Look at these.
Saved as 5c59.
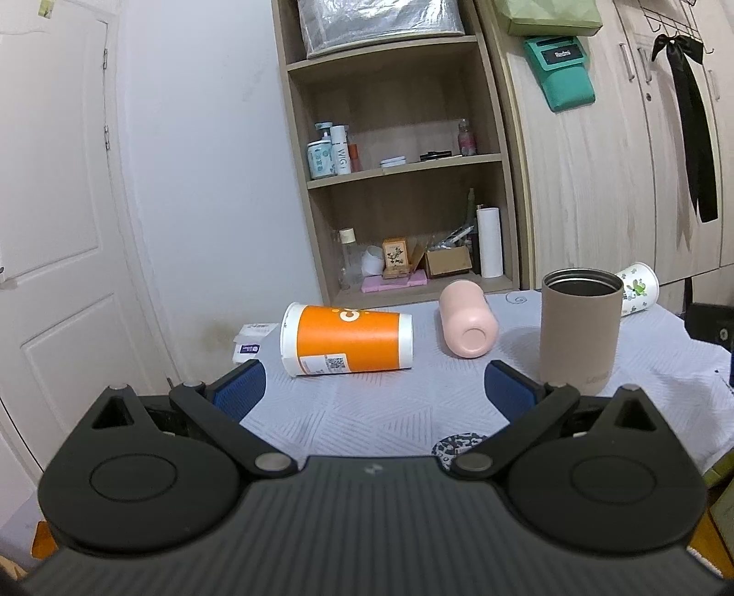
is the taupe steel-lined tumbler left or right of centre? right
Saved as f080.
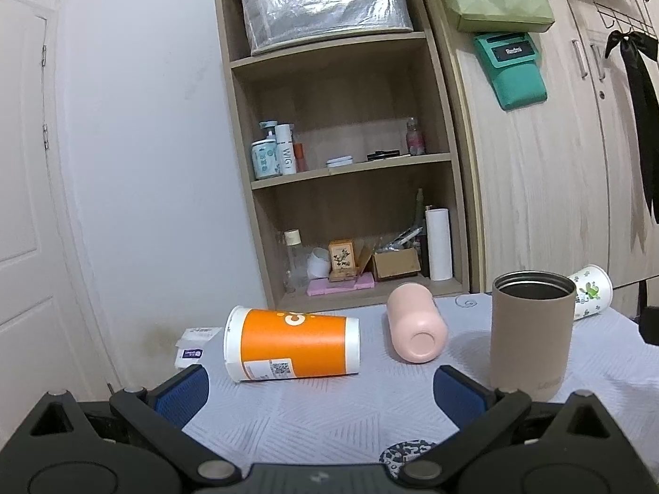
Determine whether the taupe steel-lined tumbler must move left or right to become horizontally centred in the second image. left
